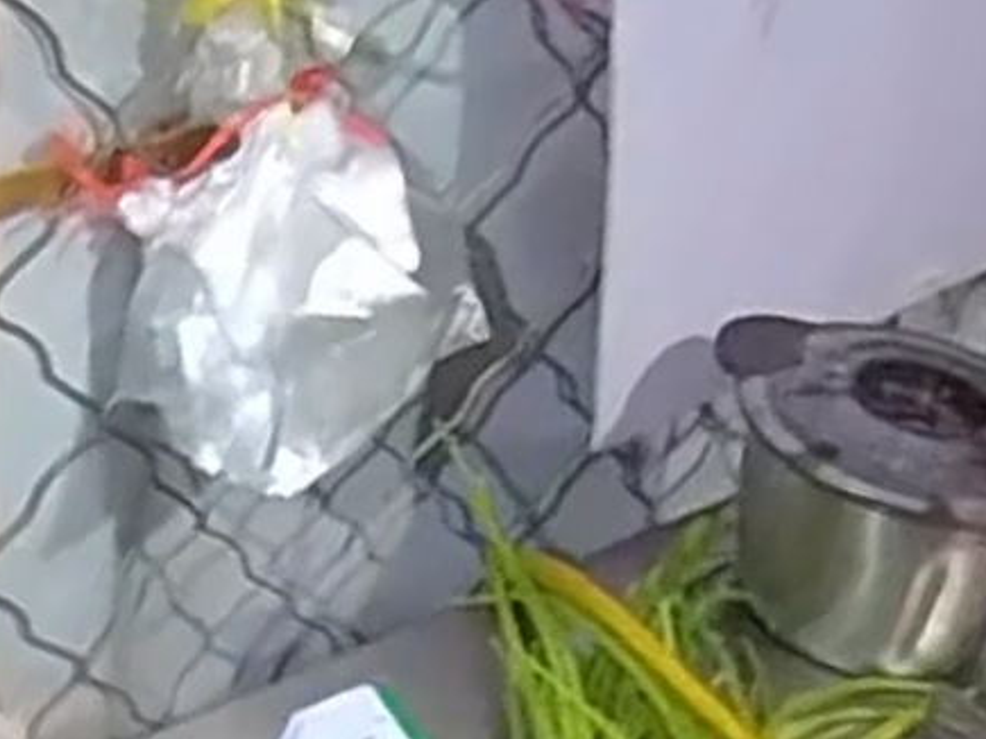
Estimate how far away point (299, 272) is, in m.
0.91
